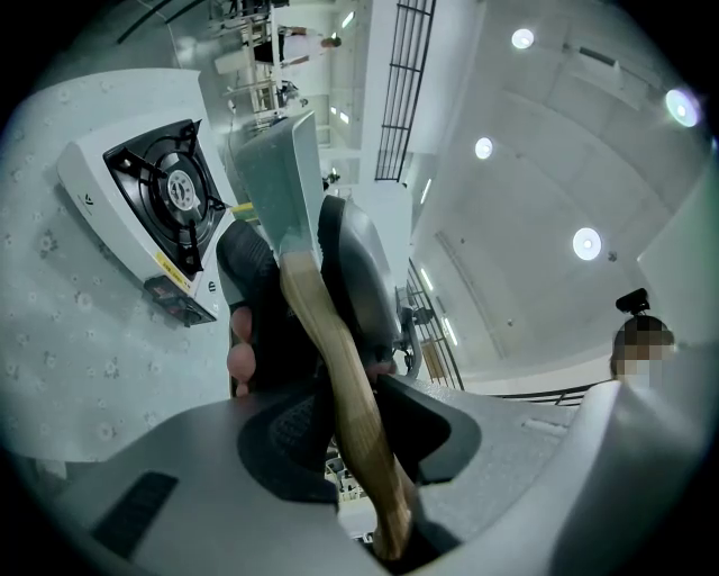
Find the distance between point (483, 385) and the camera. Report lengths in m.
3.79 meters
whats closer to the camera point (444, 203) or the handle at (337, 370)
the handle at (337, 370)
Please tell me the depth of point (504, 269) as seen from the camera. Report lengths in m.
3.69 meters
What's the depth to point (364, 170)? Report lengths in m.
4.04 meters
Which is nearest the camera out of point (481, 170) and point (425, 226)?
point (481, 170)
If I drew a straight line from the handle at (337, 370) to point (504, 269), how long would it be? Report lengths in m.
5.35 meters
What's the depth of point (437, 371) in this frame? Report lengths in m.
3.85 meters
